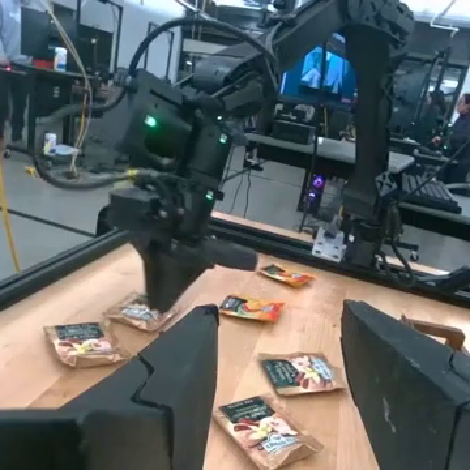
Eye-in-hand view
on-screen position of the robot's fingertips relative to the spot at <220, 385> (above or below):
above
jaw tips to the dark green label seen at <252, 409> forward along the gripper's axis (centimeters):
18.9
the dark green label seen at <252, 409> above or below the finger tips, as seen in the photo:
below
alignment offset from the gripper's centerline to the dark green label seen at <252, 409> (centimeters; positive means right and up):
[0.2, -20.1]
